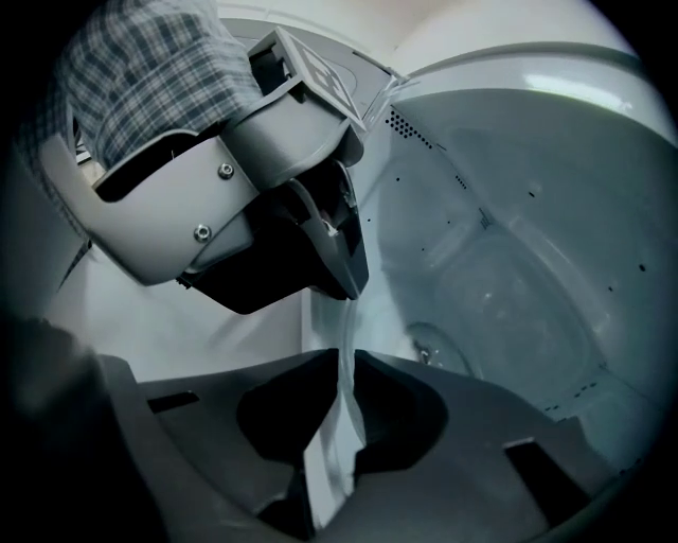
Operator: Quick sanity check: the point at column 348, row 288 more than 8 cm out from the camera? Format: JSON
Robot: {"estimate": true}
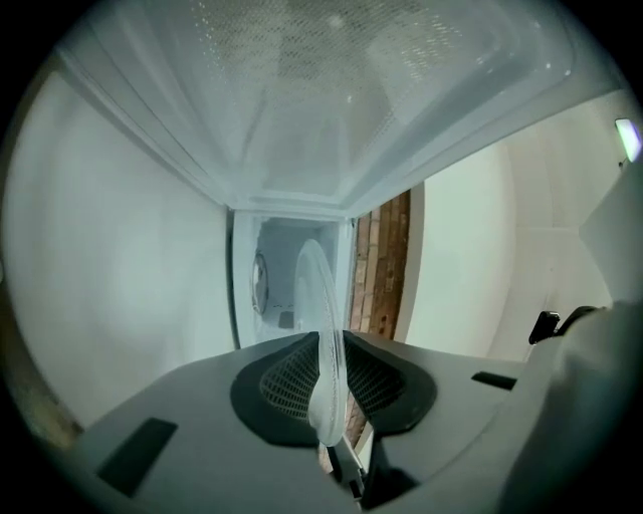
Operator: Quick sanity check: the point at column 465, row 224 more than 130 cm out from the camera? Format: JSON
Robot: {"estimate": false}
